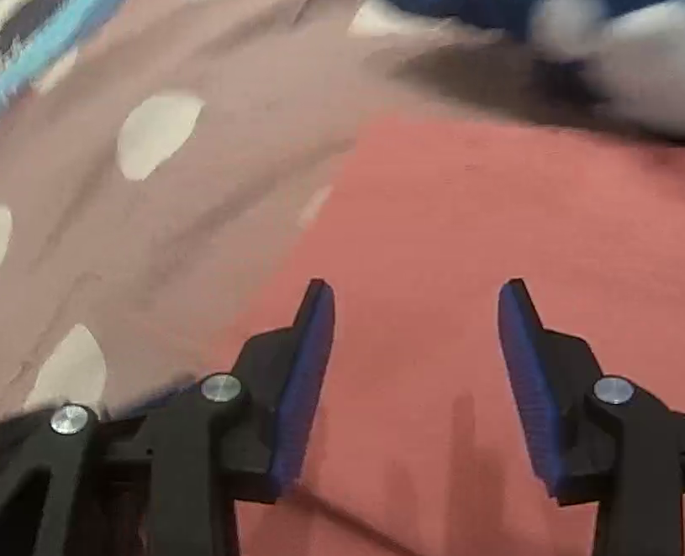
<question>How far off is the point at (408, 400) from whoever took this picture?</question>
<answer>approx. 17.4 centimeters</answer>
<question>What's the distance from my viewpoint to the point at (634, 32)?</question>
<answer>approx. 15.8 centimeters</answer>
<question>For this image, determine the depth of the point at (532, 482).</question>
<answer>approx. 15.1 centimeters</answer>
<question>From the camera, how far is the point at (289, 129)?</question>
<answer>approx. 28.0 centimeters</answer>
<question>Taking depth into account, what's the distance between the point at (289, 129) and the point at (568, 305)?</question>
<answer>approx. 18.2 centimeters</answer>
